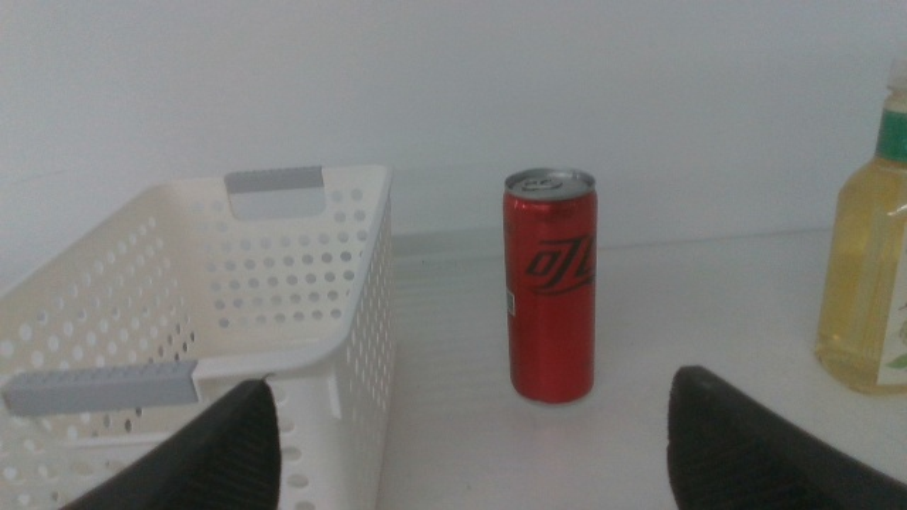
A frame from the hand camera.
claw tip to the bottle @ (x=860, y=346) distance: 37.2 centimetres
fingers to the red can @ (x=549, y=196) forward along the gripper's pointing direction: 24.5 centimetres
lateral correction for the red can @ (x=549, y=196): right
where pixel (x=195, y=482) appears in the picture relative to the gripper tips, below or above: below
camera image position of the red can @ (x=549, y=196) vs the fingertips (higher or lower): higher
